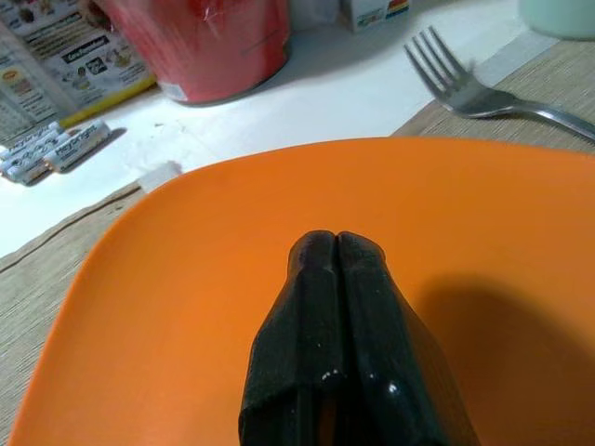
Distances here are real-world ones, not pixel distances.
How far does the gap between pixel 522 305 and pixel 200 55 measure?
0.217 metres

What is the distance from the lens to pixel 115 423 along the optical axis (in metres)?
0.124

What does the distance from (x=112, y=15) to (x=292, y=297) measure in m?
0.233

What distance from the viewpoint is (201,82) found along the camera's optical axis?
0.810 feet

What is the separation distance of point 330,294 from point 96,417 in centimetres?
10.7

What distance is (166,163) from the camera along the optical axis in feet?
0.754

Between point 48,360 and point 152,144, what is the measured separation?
0.148 meters

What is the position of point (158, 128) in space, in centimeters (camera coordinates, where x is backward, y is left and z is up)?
(-25.9, 9.9, 6.5)

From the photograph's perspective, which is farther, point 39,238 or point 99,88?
point 99,88

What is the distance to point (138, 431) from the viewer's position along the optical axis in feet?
0.393

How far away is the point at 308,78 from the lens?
25.2 centimetres

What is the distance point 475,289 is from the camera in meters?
0.124

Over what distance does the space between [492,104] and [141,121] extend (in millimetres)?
226

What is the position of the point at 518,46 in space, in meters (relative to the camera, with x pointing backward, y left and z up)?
(-0.213, -0.123, 0.100)

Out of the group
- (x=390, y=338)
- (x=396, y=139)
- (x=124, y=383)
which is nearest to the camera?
(x=390, y=338)

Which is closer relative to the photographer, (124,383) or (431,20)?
(124,383)

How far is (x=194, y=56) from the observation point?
0.232 metres

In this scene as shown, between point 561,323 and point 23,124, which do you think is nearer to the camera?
point 561,323

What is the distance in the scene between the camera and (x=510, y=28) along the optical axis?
0.227 meters

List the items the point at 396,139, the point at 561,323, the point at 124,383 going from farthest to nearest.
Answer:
the point at 396,139
the point at 124,383
the point at 561,323

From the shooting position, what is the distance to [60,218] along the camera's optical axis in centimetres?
22.1

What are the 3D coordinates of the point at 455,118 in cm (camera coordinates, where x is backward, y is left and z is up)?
(-18.9, -7.7, 5.2)

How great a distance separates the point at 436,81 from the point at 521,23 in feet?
0.232
